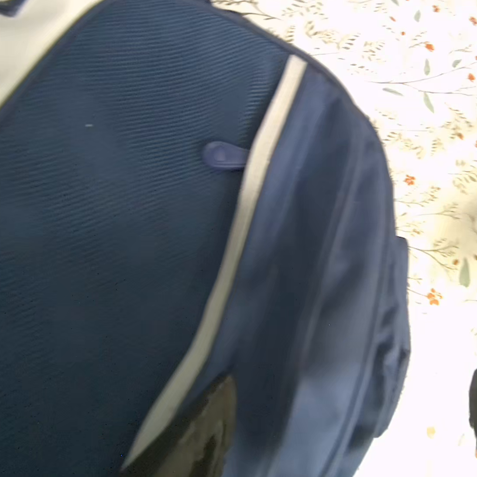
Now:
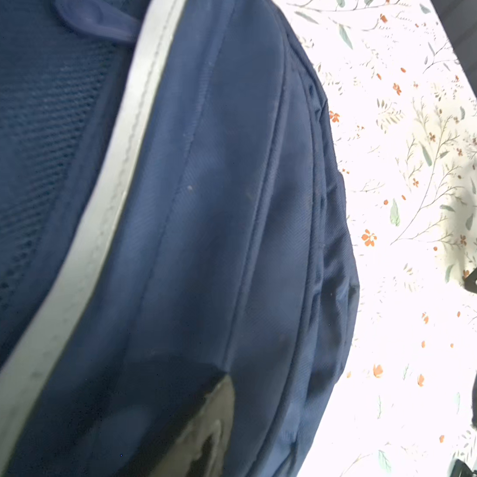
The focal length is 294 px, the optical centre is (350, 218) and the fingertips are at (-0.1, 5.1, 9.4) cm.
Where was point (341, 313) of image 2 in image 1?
[387, 378]
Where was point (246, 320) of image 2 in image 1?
[306, 382]
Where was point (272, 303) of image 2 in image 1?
[333, 371]
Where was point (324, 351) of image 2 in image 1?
[368, 409]
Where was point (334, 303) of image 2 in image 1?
[381, 367]
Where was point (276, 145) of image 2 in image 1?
[336, 234]
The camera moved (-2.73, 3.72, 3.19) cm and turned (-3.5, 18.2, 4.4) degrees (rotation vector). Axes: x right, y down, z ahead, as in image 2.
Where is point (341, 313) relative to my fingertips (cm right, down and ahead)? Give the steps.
Same point in image 1: (387, 378)
Lens distortion: small, but non-square pixels can throw off triangulation
Depth by eye ≈ 17.4 cm
Right of the camera ≈ -0.5 cm
Down from the camera ≈ 5.3 cm
From the fingertips = (right, down, depth) - fingertips = (-0.5, 5.3, 17.4) - (-0.1, 5.1, 9.4) = (-0.4, 0.2, 8.0) cm
Between the fingers? no
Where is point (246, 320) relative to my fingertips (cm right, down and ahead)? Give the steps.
Same point in image 1: (306, 382)
Lens distortion: small, but non-square pixels can throw off triangulation
Depth by eye ≈ 11.2 cm
Right of the camera ≈ -4.0 cm
Down from the camera ≈ 3.6 cm
From the fingertips = (right, down, depth) - fingertips = (-4.0, 3.6, 11.2) - (-0.1, 5.1, 9.4) = (-3.9, -1.5, 1.8) cm
Between the fingers? no
